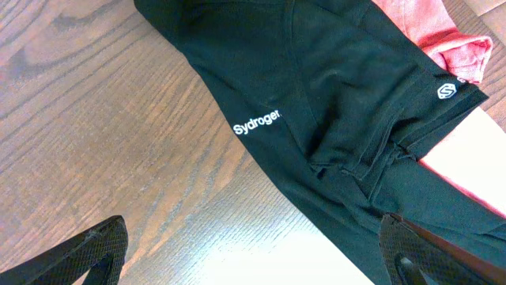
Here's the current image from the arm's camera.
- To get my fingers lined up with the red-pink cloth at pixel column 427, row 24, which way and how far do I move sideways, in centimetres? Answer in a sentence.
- I need to move sideways to line up with the red-pink cloth at pixel column 427, row 24, and the move is 20.6 cm to the right.
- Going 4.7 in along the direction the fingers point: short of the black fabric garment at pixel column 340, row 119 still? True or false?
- True
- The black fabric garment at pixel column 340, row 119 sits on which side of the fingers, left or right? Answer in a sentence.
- From the hand's current position, the black fabric garment at pixel column 340, row 119 is to the right.
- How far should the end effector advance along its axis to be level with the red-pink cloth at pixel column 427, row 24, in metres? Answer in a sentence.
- The fingertips would draw level with the red-pink cloth at pixel column 427, row 24 after a forward move of 0.259 m.
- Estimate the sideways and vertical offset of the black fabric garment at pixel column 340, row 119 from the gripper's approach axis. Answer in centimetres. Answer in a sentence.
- To line the gripper up with the black fabric garment at pixel column 340, row 119 in its own frame, it should move 10.0 cm to the right and 2.6 cm down.
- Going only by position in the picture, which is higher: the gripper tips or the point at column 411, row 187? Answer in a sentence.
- In the picture, the point at column 411, row 187 appears higher than the gripper tips.
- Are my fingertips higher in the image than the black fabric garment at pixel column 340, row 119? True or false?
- False.
